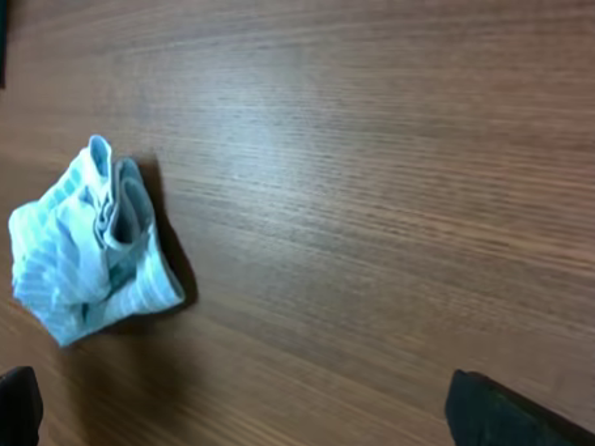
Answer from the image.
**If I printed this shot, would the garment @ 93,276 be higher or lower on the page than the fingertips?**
higher

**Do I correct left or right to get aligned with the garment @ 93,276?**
left

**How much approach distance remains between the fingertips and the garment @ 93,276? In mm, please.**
185 mm

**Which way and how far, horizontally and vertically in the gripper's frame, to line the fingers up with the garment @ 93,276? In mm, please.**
left: 114 mm; down: 79 mm

